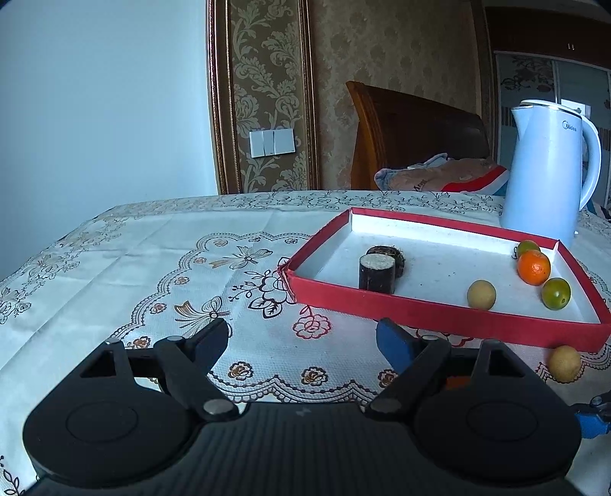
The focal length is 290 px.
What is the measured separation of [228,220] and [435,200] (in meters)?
0.42

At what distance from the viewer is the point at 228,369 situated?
7.54 inches

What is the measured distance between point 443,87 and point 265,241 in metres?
1.99

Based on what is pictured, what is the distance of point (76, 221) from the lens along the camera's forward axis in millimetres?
721

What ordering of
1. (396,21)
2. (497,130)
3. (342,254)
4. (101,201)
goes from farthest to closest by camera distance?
(497,130), (396,21), (101,201), (342,254)

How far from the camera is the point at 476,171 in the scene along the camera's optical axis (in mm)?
1331

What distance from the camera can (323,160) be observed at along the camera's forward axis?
45.63 inches

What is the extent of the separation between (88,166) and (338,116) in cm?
99.7

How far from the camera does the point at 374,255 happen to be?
26.4 centimetres

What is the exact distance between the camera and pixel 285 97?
90.8cm

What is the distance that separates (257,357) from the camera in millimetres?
202

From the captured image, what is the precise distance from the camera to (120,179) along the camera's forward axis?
74.8 cm

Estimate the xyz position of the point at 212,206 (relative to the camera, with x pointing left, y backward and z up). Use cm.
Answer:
(19.0, -57.7, 10.0)

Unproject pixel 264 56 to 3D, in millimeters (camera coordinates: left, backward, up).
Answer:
(131, -802, 674)

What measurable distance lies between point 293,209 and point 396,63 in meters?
1.33

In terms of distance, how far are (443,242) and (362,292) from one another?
0.20m

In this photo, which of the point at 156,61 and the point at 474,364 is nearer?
the point at 474,364

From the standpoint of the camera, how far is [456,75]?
1697 millimetres

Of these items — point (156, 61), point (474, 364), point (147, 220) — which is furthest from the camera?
point (156, 61)

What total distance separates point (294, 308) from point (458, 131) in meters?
2.02

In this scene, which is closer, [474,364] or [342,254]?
[474,364]

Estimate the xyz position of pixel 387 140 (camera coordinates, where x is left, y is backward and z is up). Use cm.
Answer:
(-38.0, -118.5, 51.3)
